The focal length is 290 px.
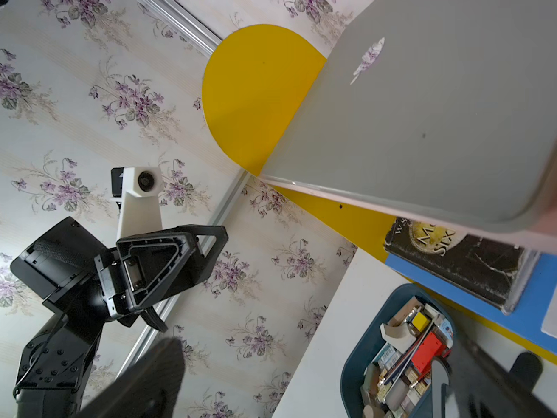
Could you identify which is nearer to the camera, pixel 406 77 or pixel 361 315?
pixel 406 77

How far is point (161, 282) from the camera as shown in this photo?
28.3 cm

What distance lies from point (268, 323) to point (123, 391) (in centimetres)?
80.9

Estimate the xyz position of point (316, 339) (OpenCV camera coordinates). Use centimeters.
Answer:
(11.0, 33.0, 79.3)

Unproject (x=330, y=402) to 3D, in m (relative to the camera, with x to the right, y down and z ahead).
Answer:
(0.118, 0.398, 0.647)

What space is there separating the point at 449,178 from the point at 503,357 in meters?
0.463

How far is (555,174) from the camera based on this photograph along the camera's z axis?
0.062 meters

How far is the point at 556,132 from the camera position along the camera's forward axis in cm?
6.3

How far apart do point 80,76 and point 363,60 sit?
0.676m

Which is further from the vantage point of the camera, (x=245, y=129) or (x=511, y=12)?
(x=245, y=129)

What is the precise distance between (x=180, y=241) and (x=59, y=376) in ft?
0.718

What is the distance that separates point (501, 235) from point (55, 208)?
813mm

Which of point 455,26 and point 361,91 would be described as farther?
point 361,91

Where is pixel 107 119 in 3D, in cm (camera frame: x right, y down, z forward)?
(-38.0, -19.0, 67.9)

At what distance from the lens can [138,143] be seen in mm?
703

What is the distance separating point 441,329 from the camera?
1.530 ft

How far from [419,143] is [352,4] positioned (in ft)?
1.212

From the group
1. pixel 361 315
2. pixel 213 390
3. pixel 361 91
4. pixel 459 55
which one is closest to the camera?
pixel 459 55

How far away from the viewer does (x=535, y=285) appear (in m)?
0.279

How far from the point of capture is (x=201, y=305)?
79.3 centimetres

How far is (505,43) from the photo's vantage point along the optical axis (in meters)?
0.090

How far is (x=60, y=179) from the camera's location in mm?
674

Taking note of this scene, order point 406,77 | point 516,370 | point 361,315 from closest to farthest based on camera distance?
point 406,77 < point 516,370 < point 361,315
